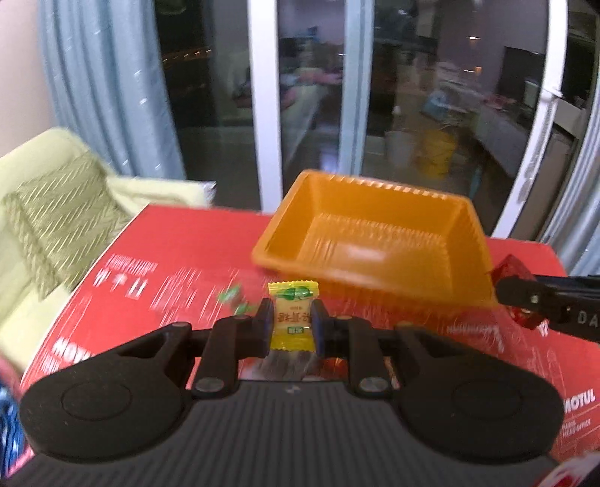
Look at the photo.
### distance from camera to the yellow candy packet at (291,318)? [m]
That's 0.132 metres.

### how much further back is the spot at (101,186) compared to the orange tray at (285,229)
[m]
Roughly 0.522 metres.

### what is distance of the spot at (233,228) to the camera
[m]
That's 0.423 metres.

### Which is farther from the spot the photo was taken from, the spot at (440,195) or the spot at (465,124)?
the spot at (465,124)

### Find the distance between the spot at (314,36) and the camera. [m]
About 0.780 metres.

### Camera-to-spot at (222,417) range? [m]
0.048 metres.

### Is the spot at (257,177) less than 0.7 metres from the camera?
No

